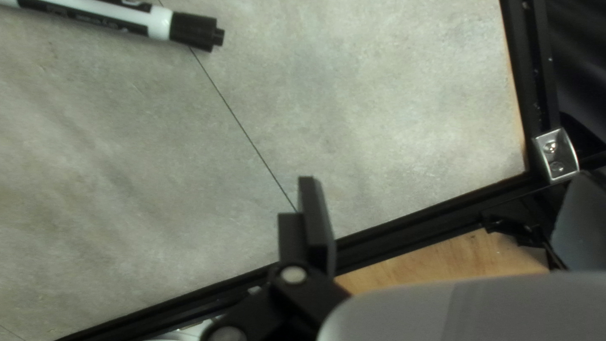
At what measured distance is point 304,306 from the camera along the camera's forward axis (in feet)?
0.315

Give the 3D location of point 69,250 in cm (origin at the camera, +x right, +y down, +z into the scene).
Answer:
(-17.2, 5.9, 31.2)

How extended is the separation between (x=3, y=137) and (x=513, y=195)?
0.325m

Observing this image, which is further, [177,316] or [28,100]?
[177,316]

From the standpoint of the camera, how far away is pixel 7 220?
291 mm

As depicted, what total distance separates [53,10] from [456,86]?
0.220 meters

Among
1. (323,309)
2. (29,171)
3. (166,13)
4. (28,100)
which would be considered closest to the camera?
(323,309)

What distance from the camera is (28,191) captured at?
27.9cm

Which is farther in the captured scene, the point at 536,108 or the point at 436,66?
the point at 536,108

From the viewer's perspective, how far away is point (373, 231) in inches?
12.64

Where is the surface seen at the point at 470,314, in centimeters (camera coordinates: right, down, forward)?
(2.9, 2.5, 7.6)

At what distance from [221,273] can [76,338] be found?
0.498 feet

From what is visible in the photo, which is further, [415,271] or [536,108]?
[415,271]

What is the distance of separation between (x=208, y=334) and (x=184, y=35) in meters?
0.166

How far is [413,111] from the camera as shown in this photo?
27.4cm

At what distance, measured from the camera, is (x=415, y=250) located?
31.5 cm

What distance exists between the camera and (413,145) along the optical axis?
28.7cm

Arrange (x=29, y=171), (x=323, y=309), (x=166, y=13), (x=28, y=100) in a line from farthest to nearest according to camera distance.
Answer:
(x=29, y=171) > (x=28, y=100) > (x=166, y=13) > (x=323, y=309)

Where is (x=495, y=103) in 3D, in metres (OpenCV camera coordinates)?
(0.118, -0.041, 0.275)

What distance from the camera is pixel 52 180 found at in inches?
10.88

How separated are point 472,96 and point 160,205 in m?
0.214

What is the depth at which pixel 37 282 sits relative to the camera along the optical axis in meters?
0.330
